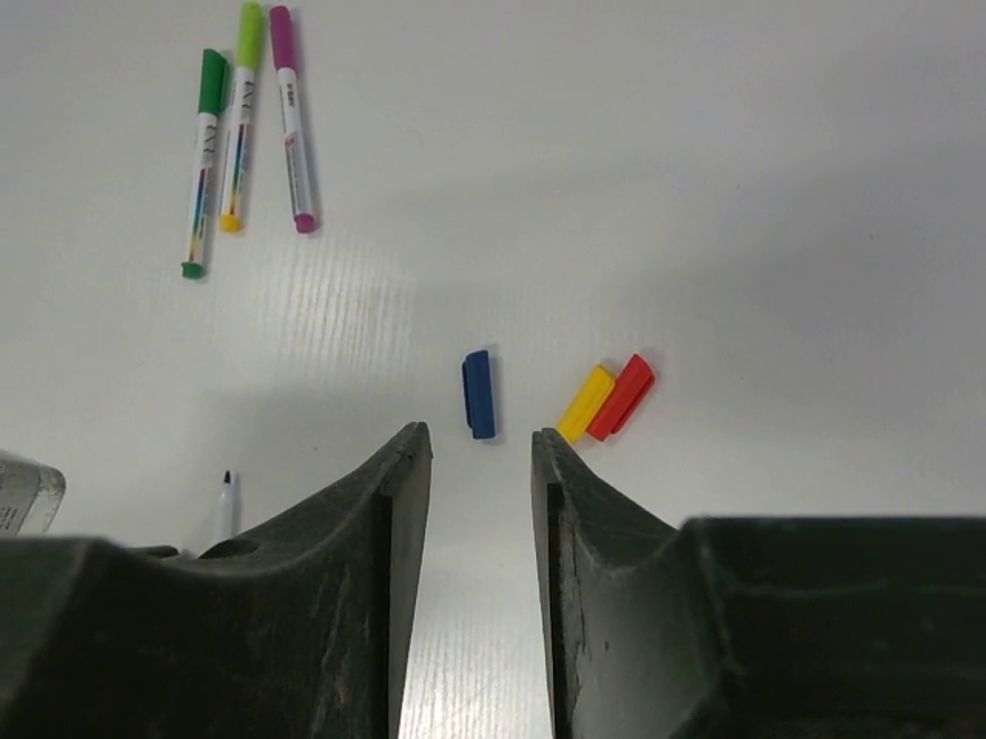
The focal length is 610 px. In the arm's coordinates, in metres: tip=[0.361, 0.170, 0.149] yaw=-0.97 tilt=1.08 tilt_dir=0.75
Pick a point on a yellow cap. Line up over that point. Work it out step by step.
Yellow cap: pixel (586, 402)
Where the gripper would land: (576, 453)
Gap right in the image ~ 0.006 m
Gap up in the image ~ 0.023 m
Image right, in the arm's axes = (cos(yaw), sin(yaw)) = (cos(-0.97), sin(-0.97)) = (0.565, -0.825)
Image up, in the arm's axes = (-sin(yaw), cos(yaw)) = (0.825, 0.565)
Move = gap right * image right + gap up * image up = 0.006 * (0.565, -0.825) + 0.023 * (0.825, 0.565) = (0.022, 0.008) m
Target = tip + move = (0.361, 0.170) + (0.022, 0.008) = (0.383, 0.178) m
Distance to move = sqrt(0.022**2 + 0.008**2) = 0.023 m
Lined up before moving (within 0.02 m)? 0.023 >= 0.02, so no
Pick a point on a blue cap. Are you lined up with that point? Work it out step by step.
Blue cap: pixel (479, 394)
Where the gripper would land: (576, 453)
Gap right in the image ~ -0.044 m
Gap up in the image ~ 0.028 m
Image right, in the arm's axes = (cos(yaw), sin(yaw)) = (cos(-0.97), sin(-0.97)) = (0.565, -0.825)
Image up, in the arm's axes = (-sin(yaw), cos(yaw)) = (0.825, 0.565)
Move = gap right * image right + gap up * image up = -0.044 * (0.565, -0.825) + 0.028 * (0.825, 0.565) = (-0.002, 0.052) m
Target = tip + move = (0.361, 0.170) + (-0.002, 0.052) = (0.359, 0.222) m
Distance to move = sqrt((-0.002)**2 + 0.052**2) = 0.052 m
Lined up (within 0.02 m)? 0.052 >= 0.02, so no
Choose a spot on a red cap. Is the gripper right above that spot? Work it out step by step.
Red cap: pixel (623, 394)
Where the gripper would land: (576, 453)
Gap right in the image ~ 0.023 m
Gap up in the image ~ 0.026 m
Image right, in the arm's axes = (cos(yaw), sin(yaw)) = (cos(-0.97), sin(-0.97)) = (0.565, -0.825)
Image up, in the arm's axes = (-sin(yaw), cos(yaw)) = (0.825, 0.565)
Move = gap right * image right + gap up * image up = 0.023 * (0.565, -0.825) + 0.026 * (0.825, 0.565) = (0.034, -0.004) m
Target = tip + move = (0.361, 0.170) + (0.034, -0.004) = (0.395, 0.166) m
Distance to move = sqrt(0.034**2 + (-0.004)**2) = 0.034 m
Lined up (within 0.02 m)? 0.034 >= 0.02, so no
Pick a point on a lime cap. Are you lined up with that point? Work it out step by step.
Lime cap: pixel (248, 37)
Where the gripper would land: (576, 453)
Gap right in the image ~ -0.188 m
Gap up in the image ~ 0.244 m
Image right, in the arm's axes = (cos(yaw), sin(yaw)) = (cos(-0.97), sin(-0.97)) = (0.565, -0.825)
Image up, in the arm's axes = (-sin(yaw), cos(yaw)) = (0.825, 0.565)
Move = gap right * image right + gap up * image up = -0.188 * (0.565, -0.825) + 0.244 * (0.825, 0.565) = (0.095, 0.293) m
Target = tip + move = (0.361, 0.170) + (0.095, 0.293) = (0.456, 0.463) m
Distance to move = sqrt(0.095**2 + 0.293**2) = 0.308 m
Lined up (within 0.02 m)? 0.308 >= 0.02, so no
